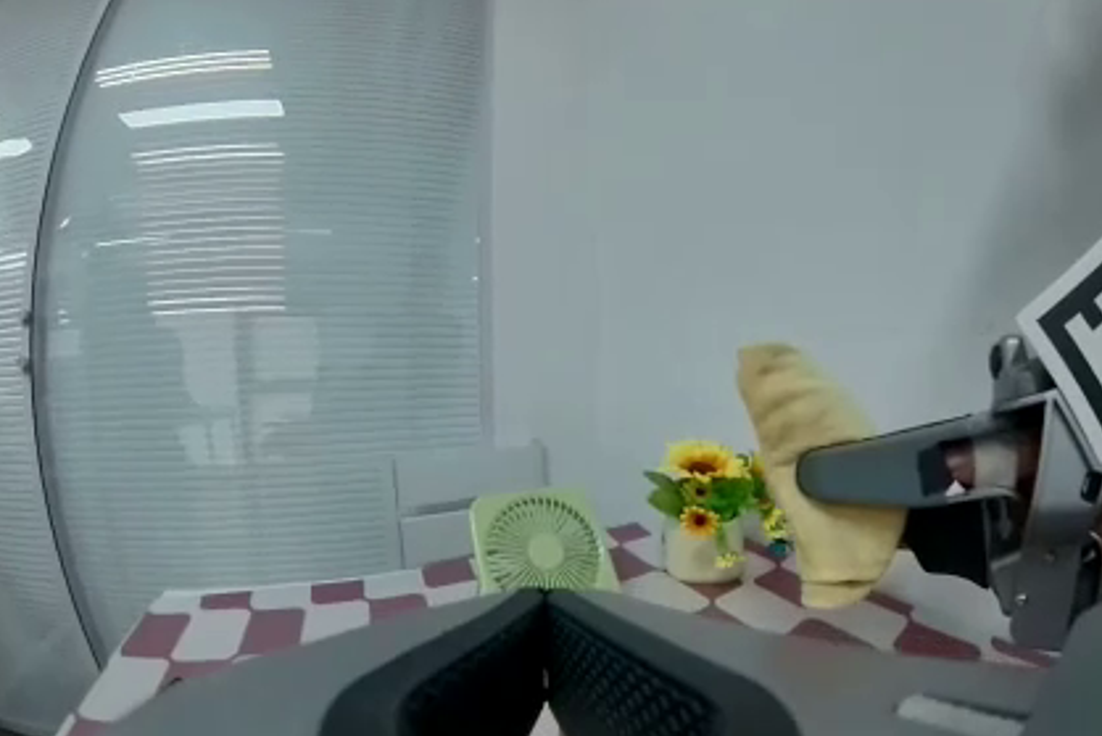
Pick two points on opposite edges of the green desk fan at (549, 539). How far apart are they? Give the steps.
Actual size ≈ 12.7 cm
Endpoints: (473, 539), (602, 539)
Size in the image = 602 - 473 = 129 px
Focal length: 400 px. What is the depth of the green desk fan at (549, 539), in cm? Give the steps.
Distance = focal length · actual size / size in the image = 400 · 12.7 / 129 = 39.4 cm
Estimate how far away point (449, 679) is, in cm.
6.6
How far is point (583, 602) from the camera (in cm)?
9.6
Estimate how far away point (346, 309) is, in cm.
78.1
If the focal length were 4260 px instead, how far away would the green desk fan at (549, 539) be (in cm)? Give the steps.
Distance = focal length · actual size / size in the image = 4260 · 12.7 / 129 = 419.4 cm
